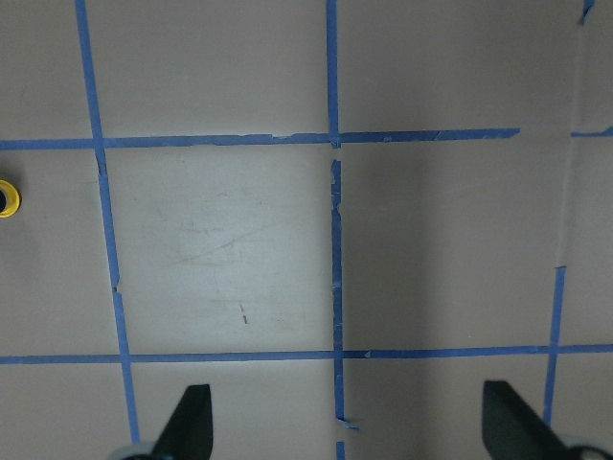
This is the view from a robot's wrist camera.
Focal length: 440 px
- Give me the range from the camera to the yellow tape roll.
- 45.6 cm
